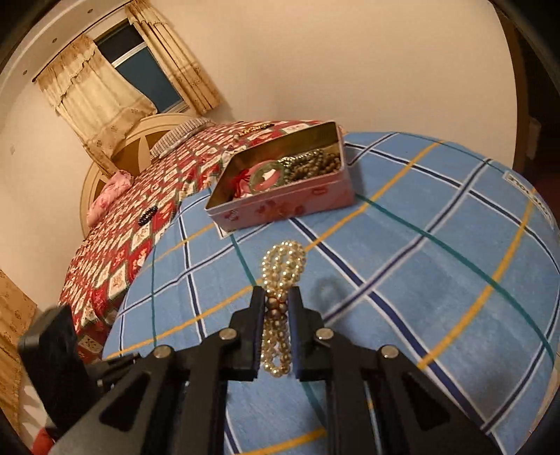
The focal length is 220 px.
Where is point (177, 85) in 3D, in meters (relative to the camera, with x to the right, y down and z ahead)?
(-0.973, -1.564, 1.603)

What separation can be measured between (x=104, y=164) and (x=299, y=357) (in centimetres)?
241.2

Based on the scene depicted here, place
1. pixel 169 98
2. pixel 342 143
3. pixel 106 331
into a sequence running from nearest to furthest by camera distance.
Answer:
pixel 342 143, pixel 106 331, pixel 169 98

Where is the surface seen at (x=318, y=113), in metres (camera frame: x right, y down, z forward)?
(0.386, -1.086, 1.595)

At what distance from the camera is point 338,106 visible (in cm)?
134.5

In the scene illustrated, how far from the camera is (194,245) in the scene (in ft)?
1.05

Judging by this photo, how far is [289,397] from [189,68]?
2.48 m

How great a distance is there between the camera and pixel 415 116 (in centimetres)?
87.1

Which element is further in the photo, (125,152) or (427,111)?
(125,152)

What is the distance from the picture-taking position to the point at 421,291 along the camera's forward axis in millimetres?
130

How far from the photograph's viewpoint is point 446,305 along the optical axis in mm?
112

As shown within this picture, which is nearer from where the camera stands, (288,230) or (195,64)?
(288,230)

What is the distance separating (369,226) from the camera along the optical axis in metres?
0.20

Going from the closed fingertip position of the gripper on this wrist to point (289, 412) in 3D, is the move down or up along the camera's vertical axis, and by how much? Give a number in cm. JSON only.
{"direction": "down", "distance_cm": 8.7}

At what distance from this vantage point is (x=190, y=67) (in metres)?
1.53

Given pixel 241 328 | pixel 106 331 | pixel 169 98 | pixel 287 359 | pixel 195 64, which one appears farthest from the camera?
pixel 169 98

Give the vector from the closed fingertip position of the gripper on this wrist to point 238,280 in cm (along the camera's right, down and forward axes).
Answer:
(-4.1, 1.0, 10.6)

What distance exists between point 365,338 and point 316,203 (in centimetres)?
15.7

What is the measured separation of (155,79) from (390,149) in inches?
96.25

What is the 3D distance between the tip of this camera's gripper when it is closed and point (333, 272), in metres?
0.08

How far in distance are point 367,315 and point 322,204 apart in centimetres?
13.8

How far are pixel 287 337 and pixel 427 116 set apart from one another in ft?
4.26

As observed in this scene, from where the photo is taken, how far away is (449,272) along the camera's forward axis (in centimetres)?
12.4

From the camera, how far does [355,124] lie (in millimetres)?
1358

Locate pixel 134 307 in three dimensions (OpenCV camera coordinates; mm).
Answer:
(-224, 110, 278)

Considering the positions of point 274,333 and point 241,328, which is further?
point 274,333

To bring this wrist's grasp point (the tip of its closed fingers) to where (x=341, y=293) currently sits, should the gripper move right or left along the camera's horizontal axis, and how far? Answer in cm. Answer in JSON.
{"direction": "right", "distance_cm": 5.5}
